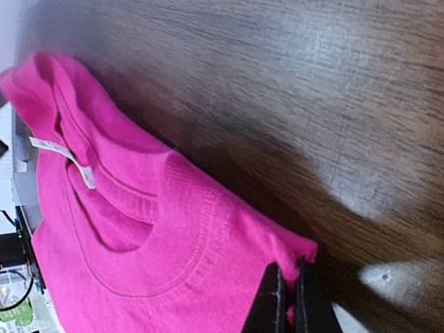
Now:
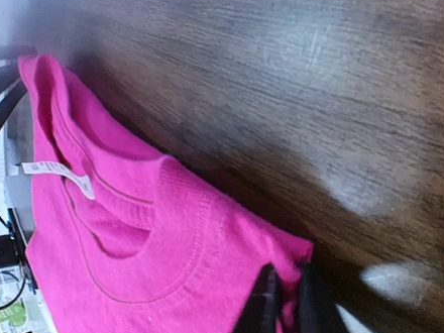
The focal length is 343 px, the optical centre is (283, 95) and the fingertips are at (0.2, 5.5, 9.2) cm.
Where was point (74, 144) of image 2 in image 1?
[79, 135]
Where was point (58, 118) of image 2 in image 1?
[64, 109]
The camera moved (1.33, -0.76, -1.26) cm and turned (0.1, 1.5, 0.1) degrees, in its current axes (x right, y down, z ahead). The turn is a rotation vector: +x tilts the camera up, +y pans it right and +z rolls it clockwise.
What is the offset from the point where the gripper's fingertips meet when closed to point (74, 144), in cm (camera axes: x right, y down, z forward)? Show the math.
Match in image 1: (79, 135)
Lens distortion: too large to triangulate
Depth by eye ≈ 16.1 cm
Right of the camera ≈ -11.4 cm
Down from the camera ≈ 2.7 cm
From the fingertips = (right, down, depth) - fingertips = (-11.4, 2.7, 16.1) - (0.2, 5.5, 9.2) = (-11.6, -2.8, 6.9) cm
If I closed now, would that point be between the fingertips? no
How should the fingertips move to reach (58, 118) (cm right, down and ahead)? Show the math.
Match in image 1: (64, 109)
Lens distortion: too large to triangulate
Depth by eye ≈ 17.7 cm
Right of the camera ≈ -13.7 cm
Down from the camera ≈ 1.4 cm
From the fingertips = (right, down, depth) - fingertips = (-13.7, 1.4, 17.7) - (0.2, 5.5, 9.2) = (-13.9, -4.1, 8.5) cm
If I closed now, would that point be between the fingertips? no
